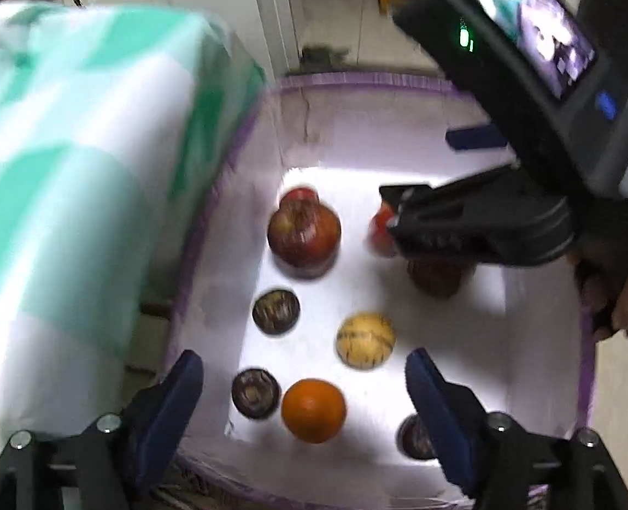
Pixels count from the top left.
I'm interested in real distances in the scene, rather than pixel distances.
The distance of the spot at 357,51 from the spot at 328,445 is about 1581 millimeters.
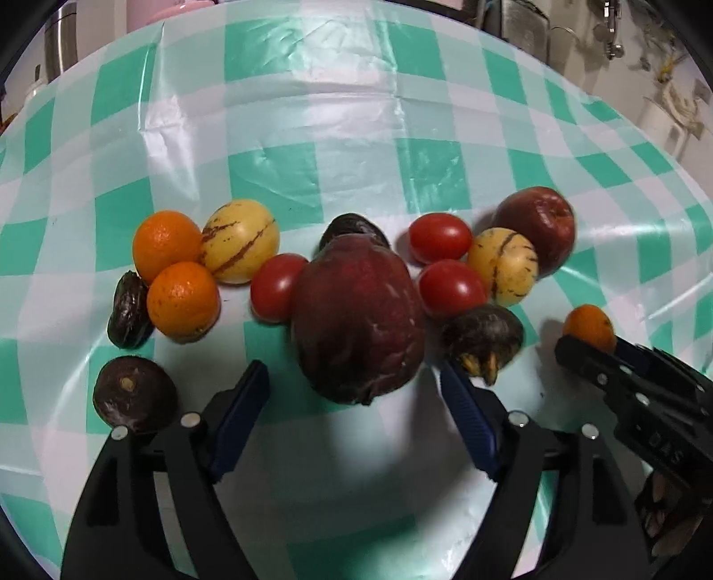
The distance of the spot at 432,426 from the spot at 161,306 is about 133 millimeters.
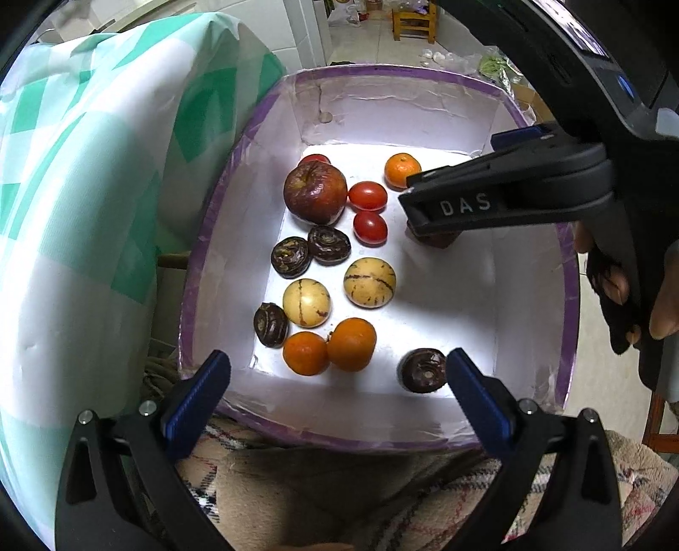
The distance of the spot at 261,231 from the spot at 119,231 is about 175 millimeters.
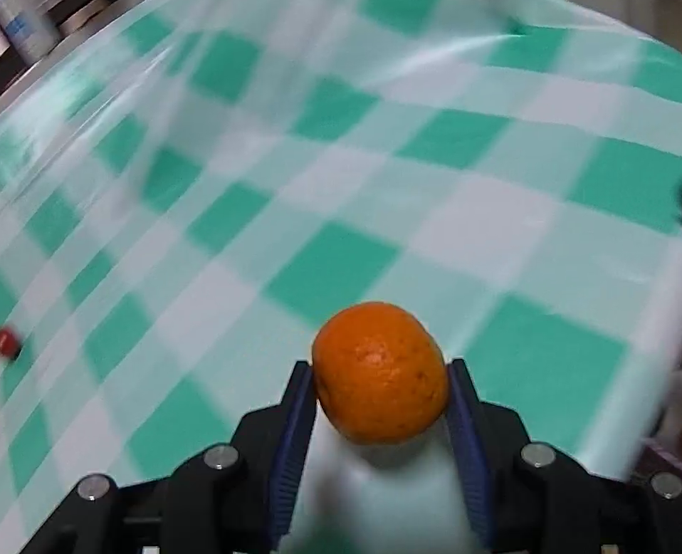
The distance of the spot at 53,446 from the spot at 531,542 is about 280 millimeters.
